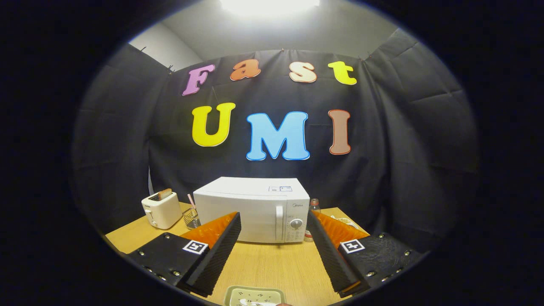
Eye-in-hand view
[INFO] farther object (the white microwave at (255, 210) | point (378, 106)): point (378, 106)
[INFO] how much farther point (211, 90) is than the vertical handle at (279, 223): 38.6 centimetres
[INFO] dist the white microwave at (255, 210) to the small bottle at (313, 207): 19.9 centimetres
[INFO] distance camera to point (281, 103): 76.0 centimetres
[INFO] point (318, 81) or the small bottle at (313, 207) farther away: point (318, 81)
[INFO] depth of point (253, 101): 77.5 centimetres
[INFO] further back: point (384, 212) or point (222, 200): point (384, 212)
